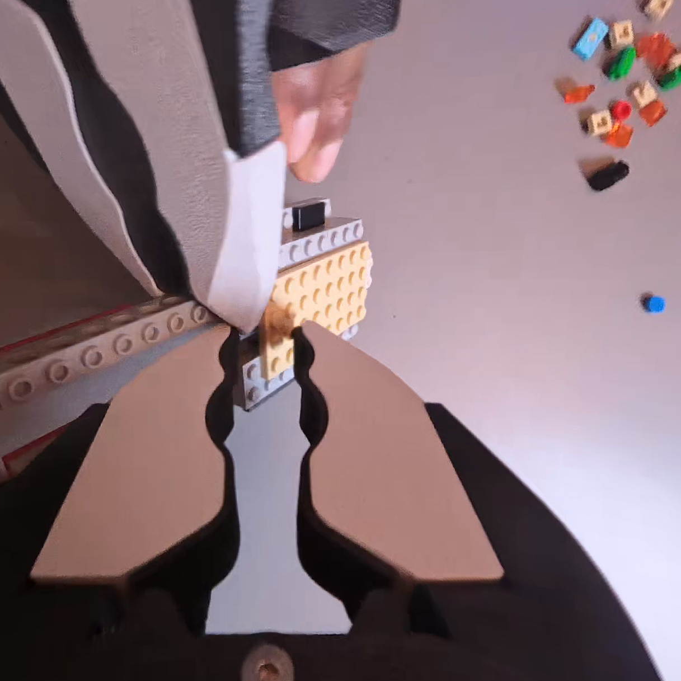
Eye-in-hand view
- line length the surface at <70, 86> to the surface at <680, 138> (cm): 26.1
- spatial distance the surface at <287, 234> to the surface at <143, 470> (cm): 9.6
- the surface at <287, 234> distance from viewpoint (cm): 14.9
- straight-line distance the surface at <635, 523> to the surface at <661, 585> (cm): 3.4
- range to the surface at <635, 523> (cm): 23.8
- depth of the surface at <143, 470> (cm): 7.3
